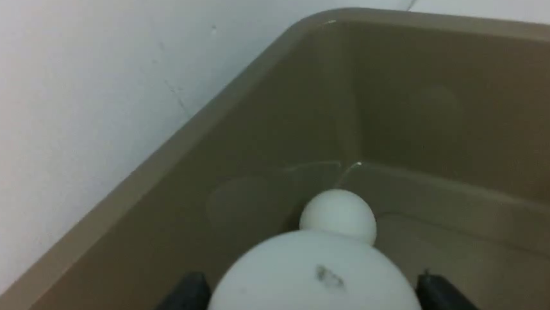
depth of pixel 132,92
A rough figure will do. Reply in plain English.
Answer: Around 24 cm.
How far is pixel 391,15 from where the picture was taken? A rough figure will do. Reply in plain English.
Answer: It's 33 cm away.
I need to know which is nearer the camera, pixel 256,292 or pixel 510,33. Reply in plain English.
Answer: Pixel 256,292 is in front.
How much distance separates the camera from pixel 397,38? A rough figure will do. Reply in plain English.
Answer: Depth: 32 cm.
Find out if pixel 209,116 is farther than 40 cm from the camera
Write 1 for yes and 0 for no.
Answer: 0
Between pixel 209,116 and pixel 510,33, how far is it? A rough figure will do. Reply in plain English.
Answer: Approximately 16 cm.
